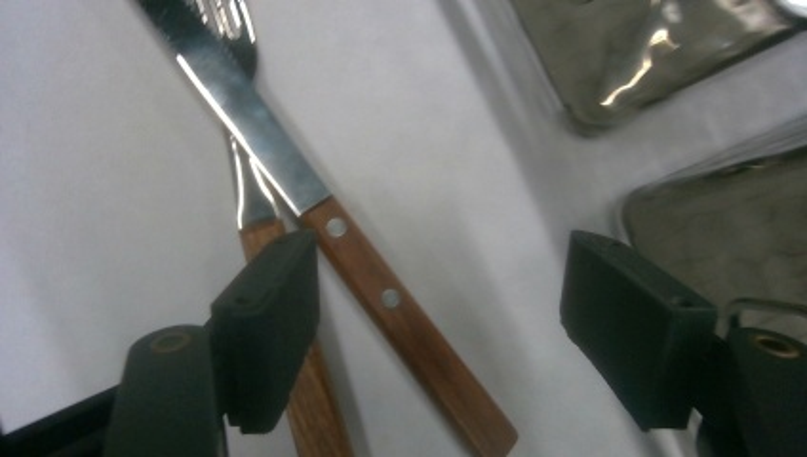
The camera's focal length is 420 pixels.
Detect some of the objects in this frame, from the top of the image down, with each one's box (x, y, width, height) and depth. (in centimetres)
- wooden handle knife: [137, 0, 381, 455], 13.4 cm
- clear plastic container: [512, 0, 285, 133], 11.5 cm
- clear plastic container: [620, 118, 187, 223], 10.1 cm

